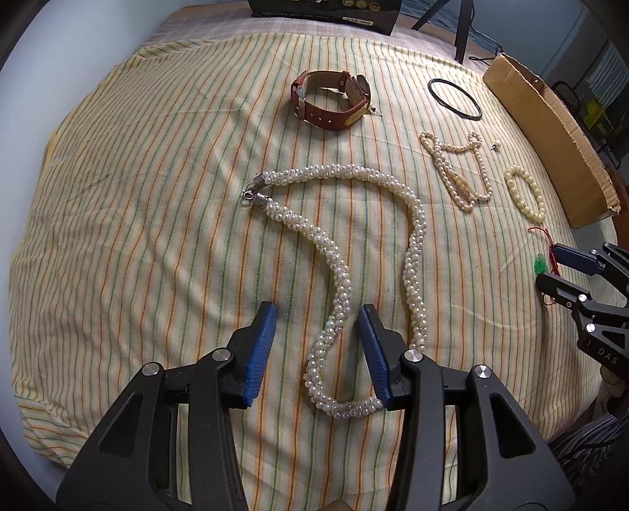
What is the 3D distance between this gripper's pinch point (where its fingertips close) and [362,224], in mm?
55

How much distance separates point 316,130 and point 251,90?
72 millimetres

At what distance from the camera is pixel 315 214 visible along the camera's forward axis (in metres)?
0.134

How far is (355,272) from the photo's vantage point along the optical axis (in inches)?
4.94

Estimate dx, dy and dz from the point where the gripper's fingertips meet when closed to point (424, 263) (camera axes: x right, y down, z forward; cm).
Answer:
(6.4, -2.6, 0.1)

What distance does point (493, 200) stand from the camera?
0.499ft

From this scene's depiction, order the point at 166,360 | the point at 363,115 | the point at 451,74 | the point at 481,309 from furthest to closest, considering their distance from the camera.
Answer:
the point at 451,74 → the point at 363,115 → the point at 481,309 → the point at 166,360

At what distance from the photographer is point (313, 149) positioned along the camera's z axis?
0.147 metres

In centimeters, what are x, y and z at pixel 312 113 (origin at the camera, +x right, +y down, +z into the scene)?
(-0.2, -9.1, 14.7)

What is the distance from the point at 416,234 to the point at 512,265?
8.8cm

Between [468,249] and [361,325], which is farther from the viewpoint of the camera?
[468,249]

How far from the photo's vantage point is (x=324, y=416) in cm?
10.0

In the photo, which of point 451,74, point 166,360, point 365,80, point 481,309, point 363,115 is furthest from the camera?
point 451,74

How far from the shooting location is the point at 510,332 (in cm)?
12.0

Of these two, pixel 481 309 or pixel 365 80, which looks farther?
pixel 365 80

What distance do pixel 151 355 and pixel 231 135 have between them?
0.145 m

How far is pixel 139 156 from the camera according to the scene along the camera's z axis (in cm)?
13.4

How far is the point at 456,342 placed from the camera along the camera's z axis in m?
0.117

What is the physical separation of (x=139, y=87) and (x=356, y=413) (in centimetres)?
33.0

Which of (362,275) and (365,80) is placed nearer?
(362,275)

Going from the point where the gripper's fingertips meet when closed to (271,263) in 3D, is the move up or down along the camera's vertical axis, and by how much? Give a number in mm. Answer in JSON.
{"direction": "up", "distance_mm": 27}

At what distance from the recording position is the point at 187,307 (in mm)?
110

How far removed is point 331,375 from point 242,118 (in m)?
0.172

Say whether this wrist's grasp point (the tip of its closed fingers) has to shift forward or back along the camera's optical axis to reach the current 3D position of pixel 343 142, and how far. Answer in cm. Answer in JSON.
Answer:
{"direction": "forward", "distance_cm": 2.2}

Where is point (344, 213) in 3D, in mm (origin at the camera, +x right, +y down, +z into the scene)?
(17, -20, 135)

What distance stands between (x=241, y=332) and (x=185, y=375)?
3.1 centimetres

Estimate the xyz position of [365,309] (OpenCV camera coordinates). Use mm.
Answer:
(24, 29, 112)
